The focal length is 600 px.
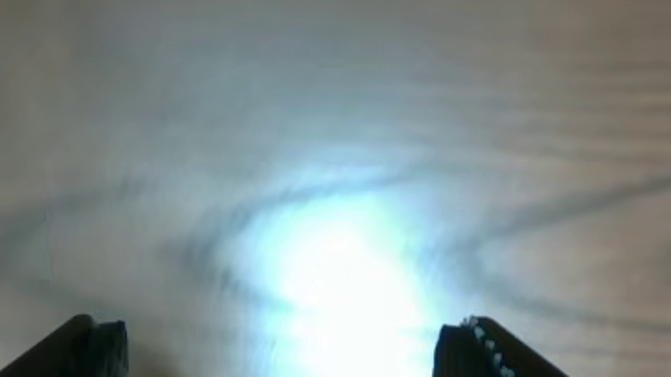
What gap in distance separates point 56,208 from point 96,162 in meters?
0.03

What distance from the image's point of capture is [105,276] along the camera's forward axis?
0.832ft

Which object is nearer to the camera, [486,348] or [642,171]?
[486,348]

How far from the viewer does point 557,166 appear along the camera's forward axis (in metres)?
0.25

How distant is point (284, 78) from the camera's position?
225mm

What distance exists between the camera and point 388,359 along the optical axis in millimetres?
278

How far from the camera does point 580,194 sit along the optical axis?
251 mm

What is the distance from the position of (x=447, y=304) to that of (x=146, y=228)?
0.13m

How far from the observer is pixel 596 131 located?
241 mm

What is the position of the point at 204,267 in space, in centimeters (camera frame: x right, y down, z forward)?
(-5.6, 3.3, 25.5)

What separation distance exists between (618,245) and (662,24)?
9.1cm

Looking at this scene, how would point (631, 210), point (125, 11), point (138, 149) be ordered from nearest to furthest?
point (125, 11)
point (138, 149)
point (631, 210)

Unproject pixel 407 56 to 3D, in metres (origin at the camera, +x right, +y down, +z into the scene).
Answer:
(0.026, -0.050, 0.225)

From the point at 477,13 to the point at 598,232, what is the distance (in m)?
0.11

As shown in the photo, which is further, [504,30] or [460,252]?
[460,252]

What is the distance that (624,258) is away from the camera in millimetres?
264

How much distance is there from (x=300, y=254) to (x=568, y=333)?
125 mm

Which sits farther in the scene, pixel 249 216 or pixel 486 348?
pixel 249 216

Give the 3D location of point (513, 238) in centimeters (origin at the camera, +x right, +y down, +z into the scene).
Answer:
(7.3, 2.0, 25.7)

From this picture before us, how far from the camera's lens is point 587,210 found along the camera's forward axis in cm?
25.4

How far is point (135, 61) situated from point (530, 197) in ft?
0.54

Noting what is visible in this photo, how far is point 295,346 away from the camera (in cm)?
27.3

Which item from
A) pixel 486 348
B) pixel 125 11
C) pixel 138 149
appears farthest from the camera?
pixel 138 149
